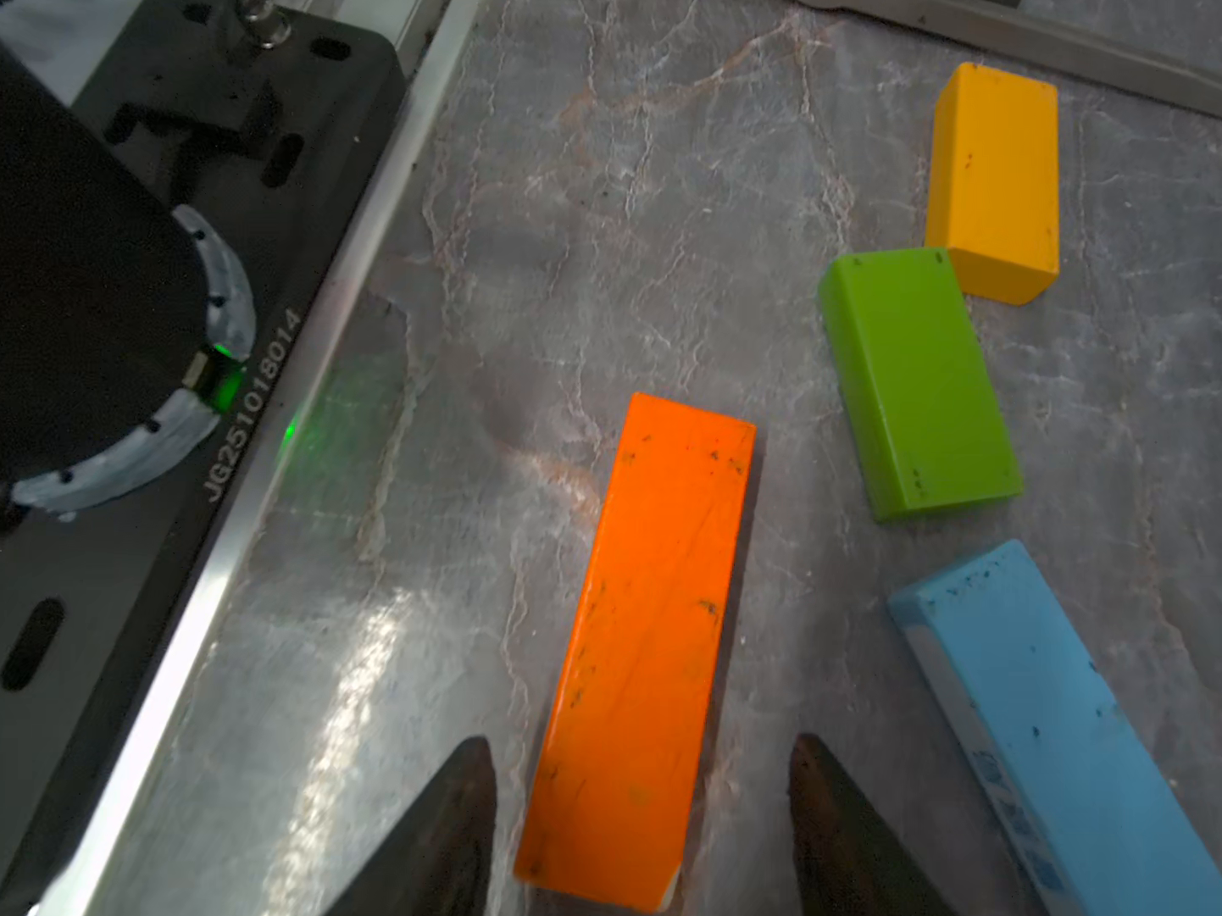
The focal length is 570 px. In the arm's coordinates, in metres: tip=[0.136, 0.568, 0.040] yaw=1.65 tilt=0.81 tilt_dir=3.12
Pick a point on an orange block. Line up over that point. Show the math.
Orange block: pixel (660, 636)
Going straight down, the gripper lands at: (639, 773)
Error right in the image ≈ 0.004 m
Error up in the image ≈ 0.023 m
Image right, in the arm's axes = (cos(yaw), sin(yaw)) = (cos(1.65), sin(1.65)) = (-0.079, 0.997)
Image up, in the arm's axes = (-sin(yaw), cos(yaw)) = (-0.997, -0.079)
Move = error right × image right + error up × image up = 0.004 × (-0.079, 0.997) + 0.023 × (-0.997, -0.079) = (-0.023, 0.002) m
Target = tip + move = (0.136, 0.568) + (-0.023, 0.002) = (0.113, 0.570) m
Distance to move = √((-0.023)² + 0.002²) = 0.023 m
Lined up before the move (within 0.02 m)? 0.023 ≥ 0.02, so no
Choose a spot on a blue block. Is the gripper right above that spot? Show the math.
Blue block: pixel (1075, 759)
Going straight down, the gripper lands at: (639, 773)
Error right in the image ≈ 0.086 m
Error up in the image ≈ 0.002 m
Image right, in the arm's axes = (cos(yaw), sin(yaw)) = (cos(1.65), sin(1.65)) = (-0.079, 0.997)
Image up, in the arm's axes = (-sin(yaw), cos(yaw)) = (-0.997, -0.079)
Move = error right × image right + error up × image up = 0.086 × (-0.079, 0.997) + 0.002 × (-0.997, -0.079) = (-0.009, 0.086) m
Target = tip + move = (0.136, 0.568) + (-0.009, 0.086) = (0.127, 0.654) m
Distance to move = √((-0.009)² + 0.086²) = 0.086 m
Lined up (within 0.02 m)? 0.086 ≥ 0.02, so no
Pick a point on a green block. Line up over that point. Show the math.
Green block: pixel (918, 379)
Going straight down, the gripper lands at: (639, 773)
Error right in the image ≈ 0.063 m
Error up in the image ≈ 0.076 m
Image right, in the arm's axes = (cos(yaw), sin(yaw)) = (cos(1.65), sin(1.65)) = (-0.079, 0.997)
Image up, in the arm's axes = (-sin(yaw), cos(yaw)) = (-0.997, -0.079)
Move = error right × image right + error up × image up = 0.063 × (-0.079, 0.997) + 0.076 × (-0.997, -0.079) = (-0.081, 0.057) m
Target = tip + move = (0.136, 0.568) + (-0.081, 0.057) = (0.055, 0.625) m
Distance to move = √((-0.081)² + 0.057²) = 0.099 m
Lined up before the move (within 0.02 m)? 0.099 ≥ 0.02, so no
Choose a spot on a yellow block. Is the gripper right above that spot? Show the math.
Yellow block: pixel (995, 170)
Going straight down, the gripper lands at: (639, 773)
Error right in the image ≈ 0.093 m
Error up in the image ≈ 0.134 m
Image right, in the arm's axes = (cos(yaw), sin(yaw)) = (cos(1.65), sin(1.65)) = (-0.079, 0.997)
Image up, in the arm's axes = (-sin(yaw), cos(yaw)) = (-0.997, -0.079)
Move = error right × image right + error up × image up = 0.093 × (-0.079, 0.997) + 0.134 × (-0.997, -0.079) = (-0.141, 0.082) m
Target = tip + move = (0.136, 0.568) + (-0.141, 0.082) = (-0.005, 0.650) m
Distance to move = √((-0.141)² + 0.082²) = 0.163 m
Lined up (within 0.02 m)? 0.163 ≥ 0.02, so no
